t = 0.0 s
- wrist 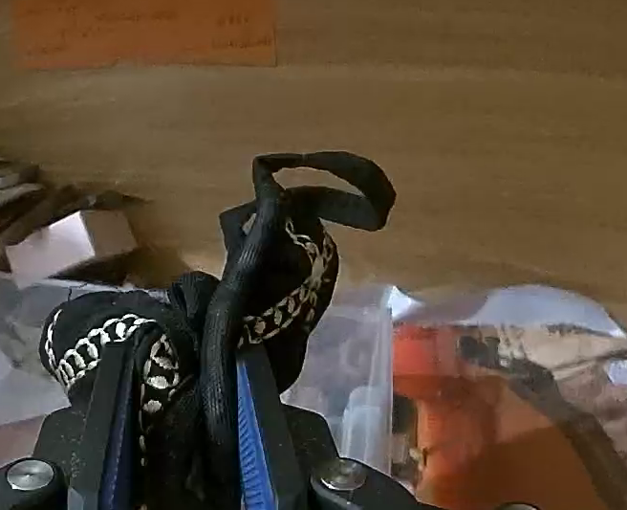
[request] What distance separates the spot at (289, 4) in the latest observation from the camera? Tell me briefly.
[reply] 0.360 m, roughly.
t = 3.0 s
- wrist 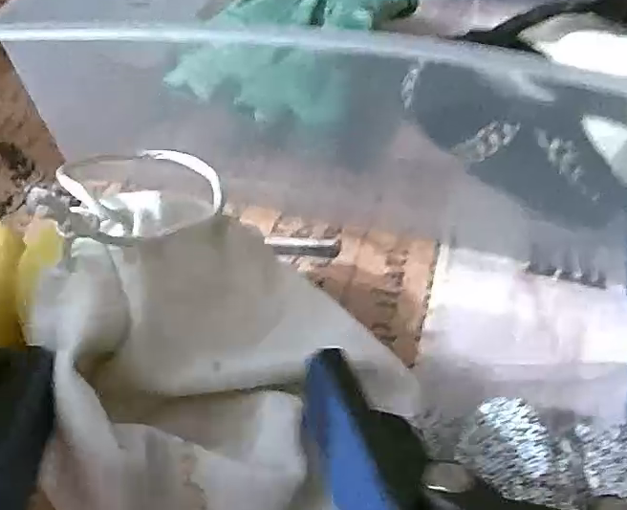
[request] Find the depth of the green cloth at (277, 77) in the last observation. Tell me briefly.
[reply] 0.150 m.
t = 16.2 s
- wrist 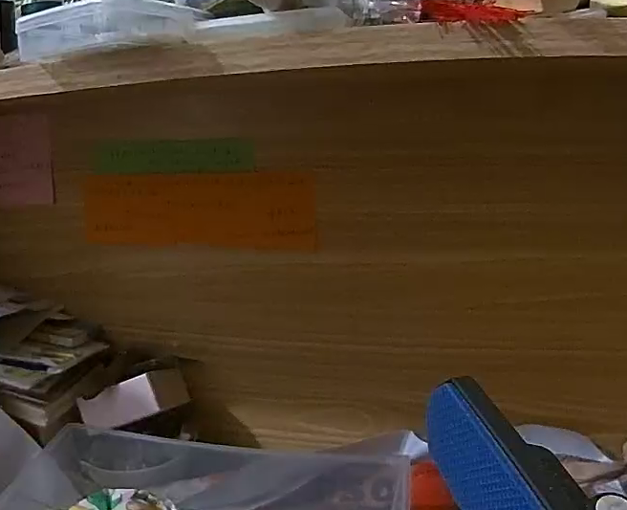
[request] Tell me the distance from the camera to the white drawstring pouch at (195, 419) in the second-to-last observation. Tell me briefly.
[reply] Around 0.117 m.
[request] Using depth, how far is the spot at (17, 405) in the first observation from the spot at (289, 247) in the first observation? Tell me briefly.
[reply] Best guess: 0.297 m.
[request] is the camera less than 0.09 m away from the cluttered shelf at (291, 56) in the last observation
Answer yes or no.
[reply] no
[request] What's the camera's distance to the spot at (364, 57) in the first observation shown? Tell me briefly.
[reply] 0.370 m from the camera.
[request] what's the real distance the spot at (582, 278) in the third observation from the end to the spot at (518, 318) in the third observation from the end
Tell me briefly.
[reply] roughly 0.058 m
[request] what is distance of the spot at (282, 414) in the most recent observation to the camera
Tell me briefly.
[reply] Somewhere near 0.513 m.
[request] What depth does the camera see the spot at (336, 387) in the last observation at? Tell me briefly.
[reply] I'd say 0.499 m.
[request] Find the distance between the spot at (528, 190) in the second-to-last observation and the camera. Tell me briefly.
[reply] It's about 0.156 m away.
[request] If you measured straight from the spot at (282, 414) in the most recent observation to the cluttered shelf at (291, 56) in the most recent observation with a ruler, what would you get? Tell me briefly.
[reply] It's about 0.362 m.
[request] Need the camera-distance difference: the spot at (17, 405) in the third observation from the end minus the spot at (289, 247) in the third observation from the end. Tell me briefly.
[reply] Around 0.211 m, I think.
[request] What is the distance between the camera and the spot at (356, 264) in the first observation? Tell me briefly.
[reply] 0.435 m from the camera.
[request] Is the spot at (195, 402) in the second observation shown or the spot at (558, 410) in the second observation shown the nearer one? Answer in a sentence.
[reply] That would be the spot at (195, 402) in the second observation shown.
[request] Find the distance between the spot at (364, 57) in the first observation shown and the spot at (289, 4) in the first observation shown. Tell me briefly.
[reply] About 0.060 m, straight-line.
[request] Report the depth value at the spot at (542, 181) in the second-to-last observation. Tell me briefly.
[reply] Roughly 0.151 m from the viewpoint.
